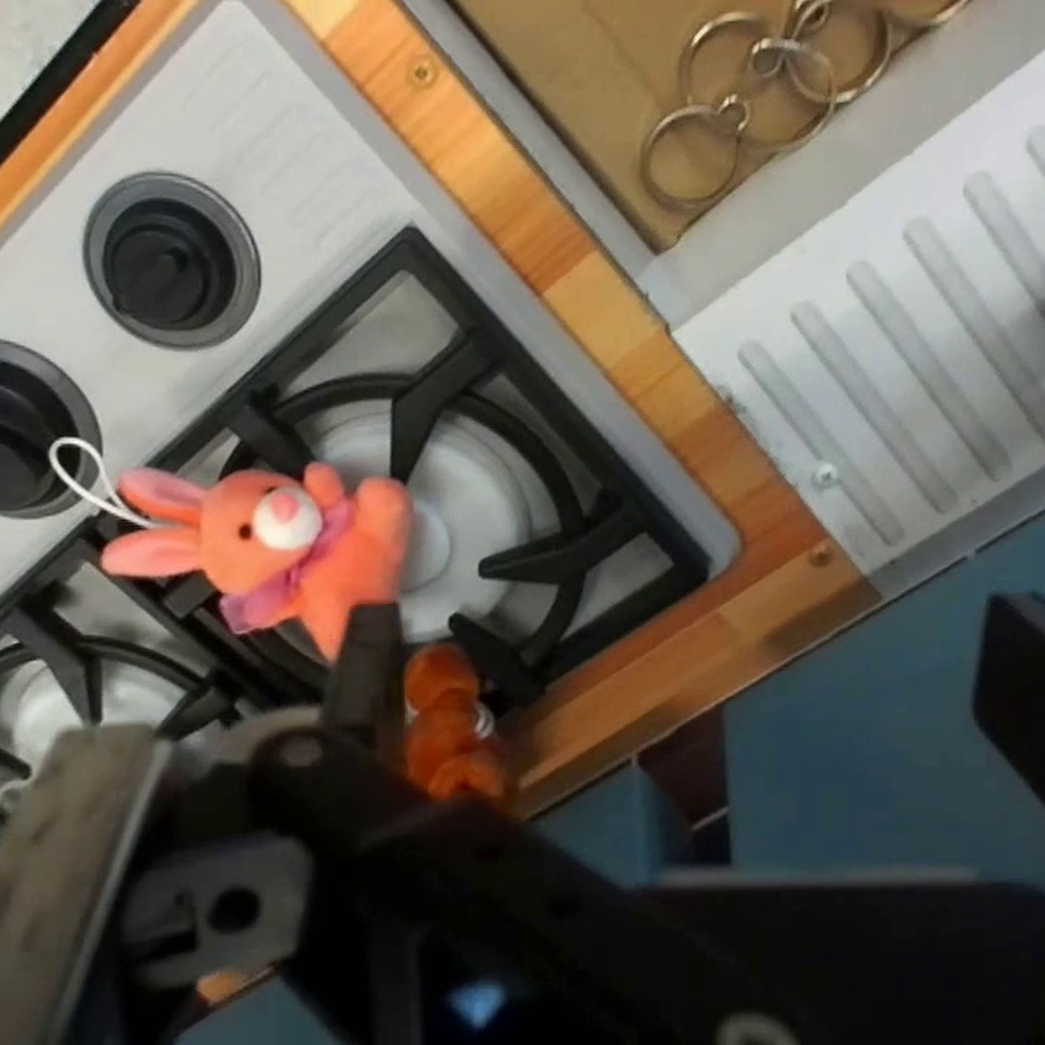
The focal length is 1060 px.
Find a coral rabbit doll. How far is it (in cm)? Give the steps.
Location: (292, 546)
Edge pixels: (236, 632), (274, 473)
Size in the image = √((274 − 236)² + (632 − 473)²) = 163 px
True size ≈ 4.7 cm
Distance from the camera = focal length × true size ÷ size in the image = 1060 × 4.7 ÷ 163 = 30.6 cm
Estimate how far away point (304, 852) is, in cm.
10.1
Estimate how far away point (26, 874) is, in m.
0.091
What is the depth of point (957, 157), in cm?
28.6
